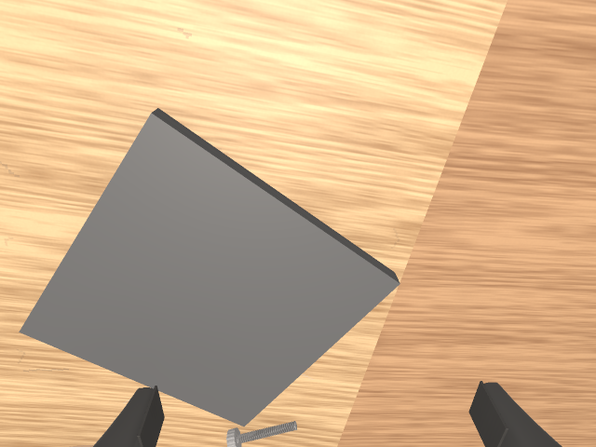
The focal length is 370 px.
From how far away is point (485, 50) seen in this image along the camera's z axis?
0.339ft

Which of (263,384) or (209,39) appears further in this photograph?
(263,384)

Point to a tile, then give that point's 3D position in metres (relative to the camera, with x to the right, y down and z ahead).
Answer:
(204, 279), at (-0.031, 0.019, 0.126)

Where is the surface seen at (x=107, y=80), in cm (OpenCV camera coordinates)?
(-5.2, -3.9, 10.1)

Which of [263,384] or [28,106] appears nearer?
[28,106]

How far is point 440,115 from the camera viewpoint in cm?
11.1

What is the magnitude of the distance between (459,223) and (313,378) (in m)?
0.089

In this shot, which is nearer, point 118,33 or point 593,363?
point 118,33

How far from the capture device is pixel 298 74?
0.103 meters

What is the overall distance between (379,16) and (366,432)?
0.584 feet

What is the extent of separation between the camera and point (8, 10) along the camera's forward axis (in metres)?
0.093

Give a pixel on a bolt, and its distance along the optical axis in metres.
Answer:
(239, 438), 0.169 metres

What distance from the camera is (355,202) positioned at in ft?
0.403

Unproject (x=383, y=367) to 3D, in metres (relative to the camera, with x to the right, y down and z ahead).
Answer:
(0.037, 0.062, 0.161)

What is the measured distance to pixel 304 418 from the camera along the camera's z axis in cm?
17.4

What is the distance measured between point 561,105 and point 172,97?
11.4 cm

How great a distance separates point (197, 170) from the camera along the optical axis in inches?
4.24

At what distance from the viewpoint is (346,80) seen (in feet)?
0.344

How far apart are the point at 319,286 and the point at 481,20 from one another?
0.091m
